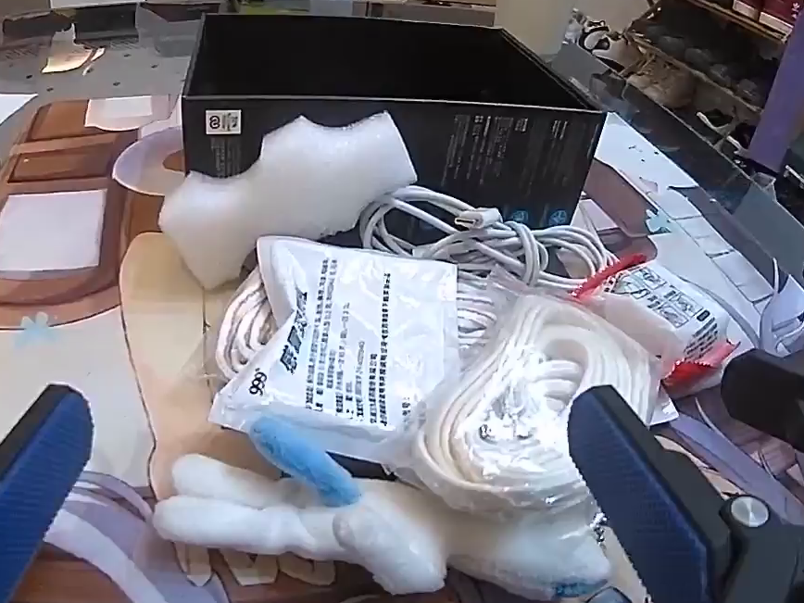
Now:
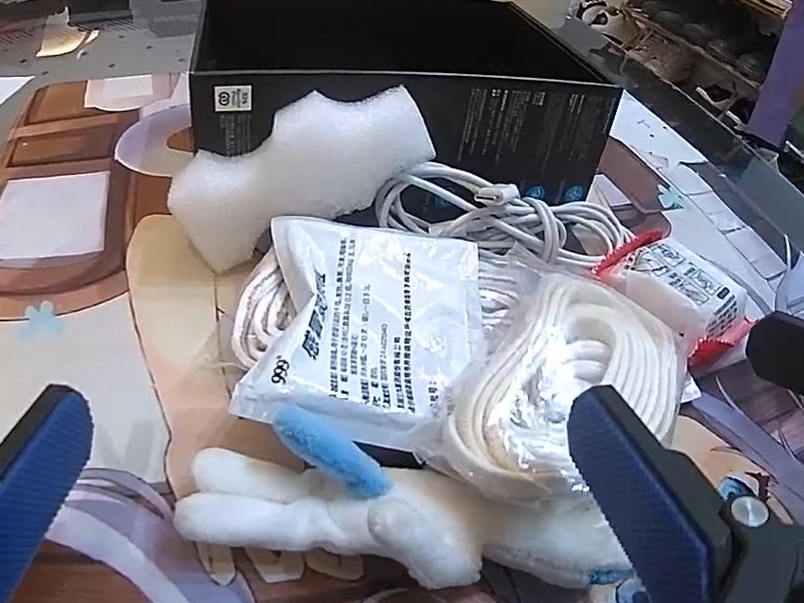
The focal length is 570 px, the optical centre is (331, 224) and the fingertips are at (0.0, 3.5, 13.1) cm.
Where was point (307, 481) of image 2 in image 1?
[281, 488]
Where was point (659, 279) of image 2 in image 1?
[638, 301]
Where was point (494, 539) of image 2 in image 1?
[460, 549]
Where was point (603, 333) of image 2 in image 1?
[577, 354]
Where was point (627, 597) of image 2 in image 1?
out of view
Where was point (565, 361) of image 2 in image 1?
[536, 380]
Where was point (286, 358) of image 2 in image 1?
[264, 370]
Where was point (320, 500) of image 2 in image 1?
[293, 507]
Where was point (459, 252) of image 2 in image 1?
[439, 273]
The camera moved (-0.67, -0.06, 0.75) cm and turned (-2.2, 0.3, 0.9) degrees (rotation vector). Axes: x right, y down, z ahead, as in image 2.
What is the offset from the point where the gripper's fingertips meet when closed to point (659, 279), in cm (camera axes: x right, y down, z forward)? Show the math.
Same point in image 1: (638, 301)
Lens distortion: too large to triangulate
Estimated depth ≈ 19.0 cm
Right of the camera ≈ 12.4 cm
Down from the camera ≈ 2.1 cm
From the fingertips = (right, down, depth) - fingertips = (12.4, 2.1, 19.0) - (0.0, 3.5, 13.1) = (12.4, -1.4, 5.9) cm
Would closing now pinch that exact spot? no
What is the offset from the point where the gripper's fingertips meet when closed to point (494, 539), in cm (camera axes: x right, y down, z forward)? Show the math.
Same point in image 1: (460, 549)
Lens distortion: too large to triangulate
Estimated depth ≈ 12.0 cm
Right of the camera ≈ 4.0 cm
Down from the camera ≈ 7.7 cm
From the fingertips = (right, down, depth) - fingertips = (4.0, 7.7, 12.0) - (0.0, 3.5, 13.1) = (4.0, 4.2, -1.1) cm
Would closing now pinch that exact spot? no
